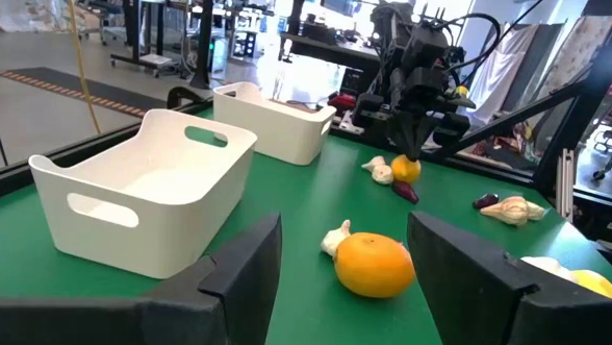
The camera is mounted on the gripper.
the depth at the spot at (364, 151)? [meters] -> 0.7 metres.
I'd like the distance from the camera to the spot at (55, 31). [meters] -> 4.8 metres.
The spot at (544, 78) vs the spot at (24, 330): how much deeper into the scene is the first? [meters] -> 4.3 metres.
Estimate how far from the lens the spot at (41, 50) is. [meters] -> 4.1 metres.
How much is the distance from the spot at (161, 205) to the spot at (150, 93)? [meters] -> 3.8 metres.
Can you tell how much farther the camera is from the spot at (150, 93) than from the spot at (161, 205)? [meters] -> 3.3 metres.
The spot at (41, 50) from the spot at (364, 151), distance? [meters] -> 5.0 metres.
